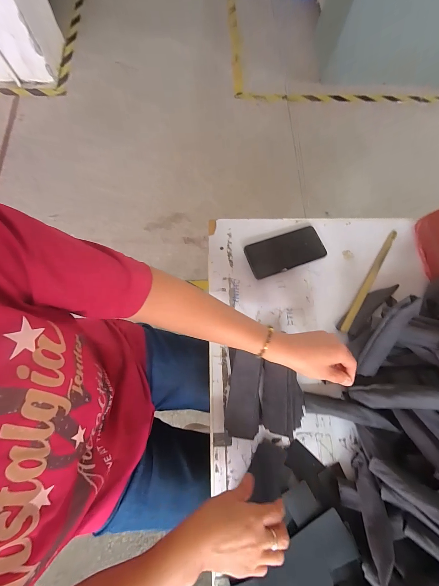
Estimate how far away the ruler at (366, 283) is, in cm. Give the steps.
Edges: (395, 231), (341, 332)
Actual span ≈ 24.0 cm
Apparent span = √((395 - 341)² + (332 - 231)²) = 115 px
Focal length ≈ 260 px
Depth = focal length × actual span / apparent span = 260 × 24.0 / 115 = 54.3 cm
